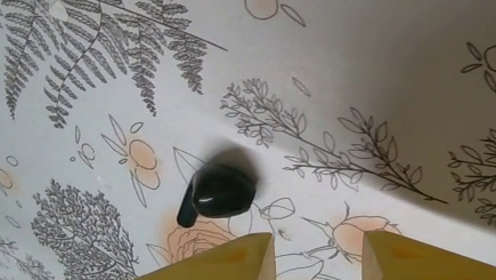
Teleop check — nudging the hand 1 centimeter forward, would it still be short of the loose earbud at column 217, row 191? Yes
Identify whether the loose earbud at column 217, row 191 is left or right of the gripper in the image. Left
